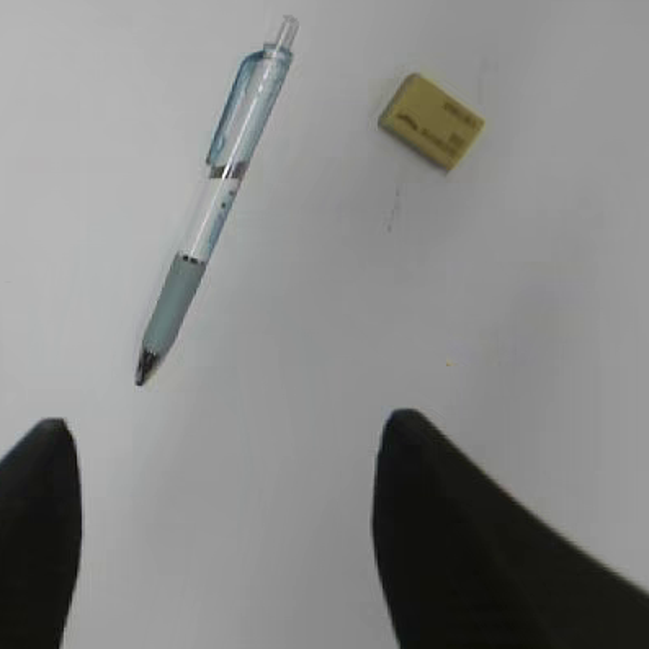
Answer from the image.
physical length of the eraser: 3cm
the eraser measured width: 2cm
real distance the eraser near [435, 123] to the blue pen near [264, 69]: 7cm
